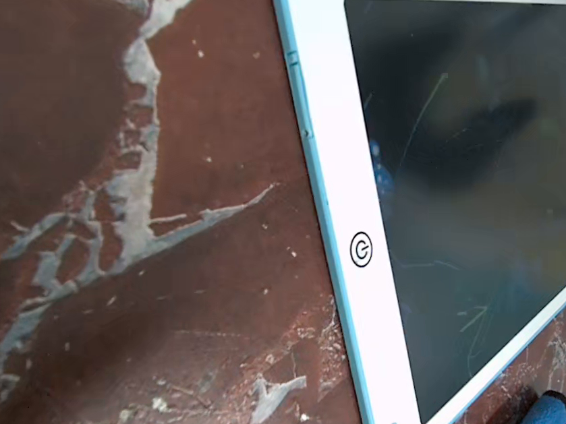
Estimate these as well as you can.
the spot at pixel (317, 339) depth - 163 millimetres.
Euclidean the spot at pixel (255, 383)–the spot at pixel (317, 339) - 30 millimetres.
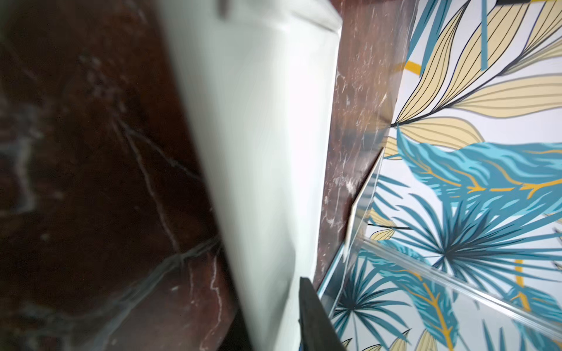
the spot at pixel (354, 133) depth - 258 millimetres.
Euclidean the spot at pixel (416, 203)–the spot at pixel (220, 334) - 728 millimetres.
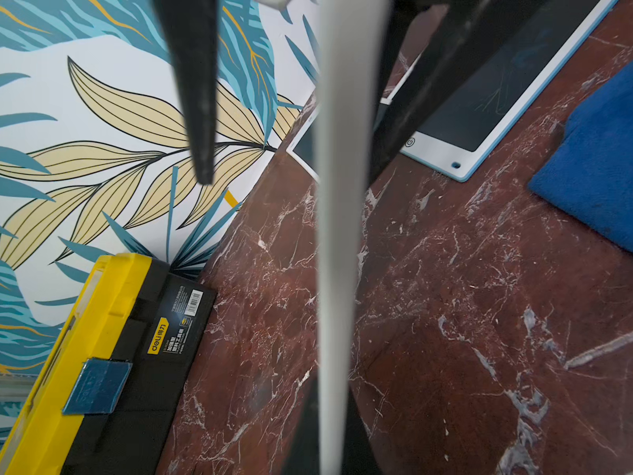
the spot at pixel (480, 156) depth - 258 millimetres.
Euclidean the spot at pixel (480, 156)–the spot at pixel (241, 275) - 410 millimetres.
